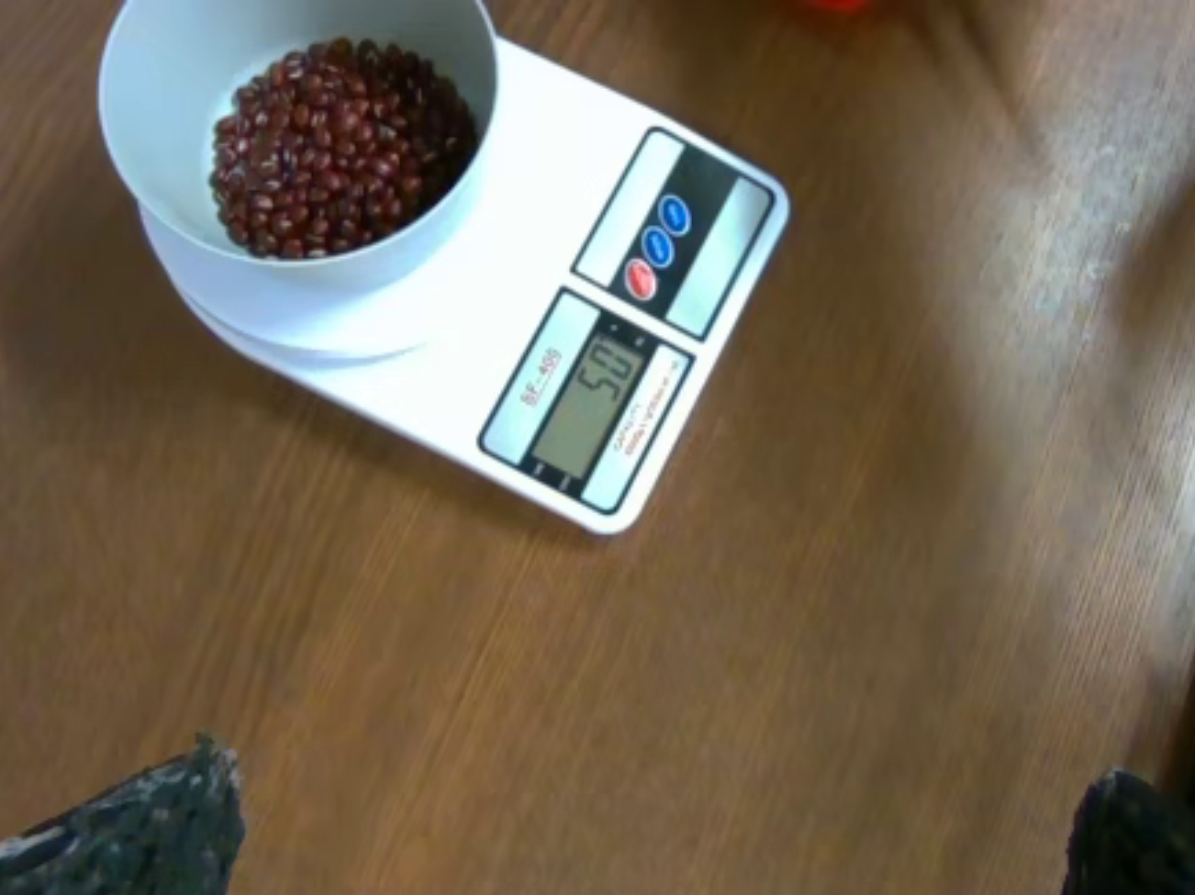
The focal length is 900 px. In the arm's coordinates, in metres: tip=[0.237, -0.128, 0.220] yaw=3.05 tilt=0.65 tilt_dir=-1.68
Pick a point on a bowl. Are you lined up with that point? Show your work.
Bowl: pixel (188, 45)
Where the gripper would land, going straight down: (659, 713)
Error right in the picture: about -0.155 m
Error up in the picture: about 0.215 m
Picture right, in the arm's axes = (cos(yaw), sin(yaw)) = (cos(3.05), sin(3.05)) = (-0.996, 0.091)
Picture up, in the arm's axes = (-sin(yaw), cos(yaw)) = (-0.091, -0.996)
Move = error right * picture right + error up * picture up = -0.155 * (-0.996, 0.091) + 0.215 * (-0.091, -0.996) = (0.135, -0.228) m
New position = tip + move = (0.237, -0.128) + (0.135, -0.228) = (0.372, -0.356) m
Distance to move = sqrt(0.135^2 + (-0.228)^2) = 0.265 m
Lined up (within 0.02 m)? 0.265 >= 0.02, so no
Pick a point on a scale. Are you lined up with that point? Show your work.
Scale: pixel (554, 326)
Where the gripper would land, going straight down: (659, 713)
Error right in the picture: about -0.039 m
Error up in the picture: about 0.138 m
Picture right, in the arm's axes = (cos(yaw), sin(yaw)) = (cos(3.05), sin(3.05)) = (-0.996, 0.091)
Picture up, in the arm's axes = (-sin(yaw), cos(yaw)) = (-0.091, -0.996)
Move = error right * picture right + error up * picture up = -0.039 * (-0.996, 0.091) + 0.138 * (-0.091, -0.996) = (0.026, -0.141) m
New position = tip + move = (0.237, -0.128) + (0.026, -0.141) = (0.263, -0.269) m
Distance to move = sqrt(0.026^2 + (-0.141)^2) = 0.143 m
Lined up (within 0.02 m)? 0.143 >= 0.02, so no
